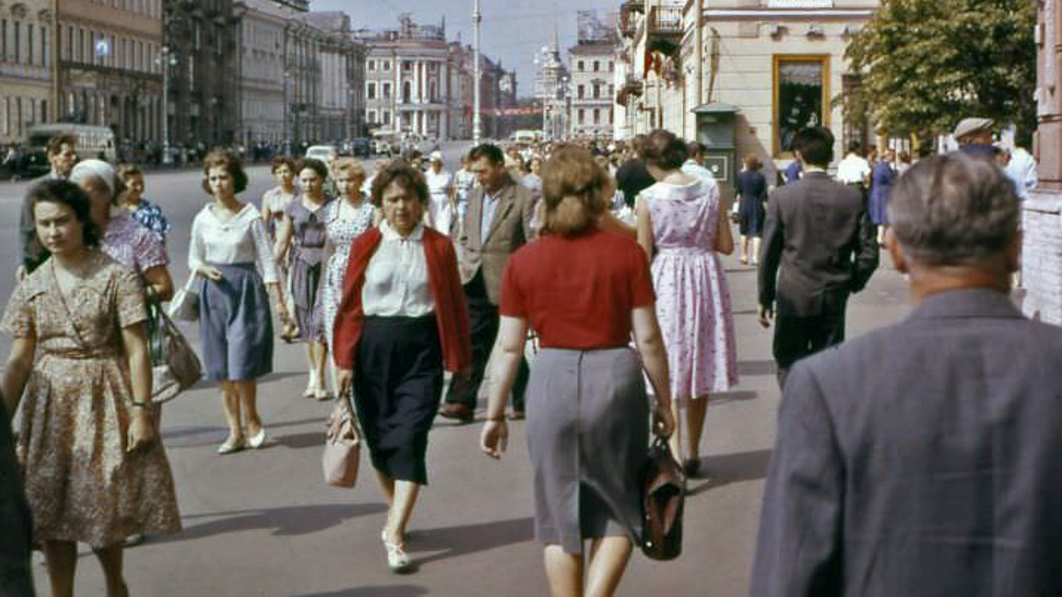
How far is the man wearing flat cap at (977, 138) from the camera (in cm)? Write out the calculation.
Edges: (952, 136), (994, 137)
Real span ≈ 30.2 cm
Span in pixels = sqrt((994 - 952)^2 + (137 - 136)^2) = 42 px
Focal length ≈ 1590 px
Distance = focal length * real span / span in pixels = 1590 * 30.2 / 42 = 1143.3 cm
